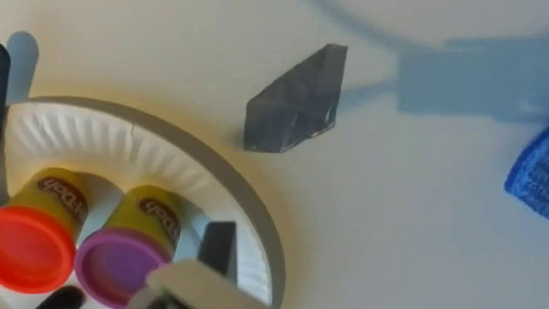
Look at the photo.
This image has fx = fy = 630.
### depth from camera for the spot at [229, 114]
About 34 cm.

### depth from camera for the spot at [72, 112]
About 33 cm.

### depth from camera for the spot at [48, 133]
About 34 cm.

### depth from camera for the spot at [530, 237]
About 36 cm.

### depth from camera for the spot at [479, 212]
About 35 cm.

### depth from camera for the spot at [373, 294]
About 39 cm.

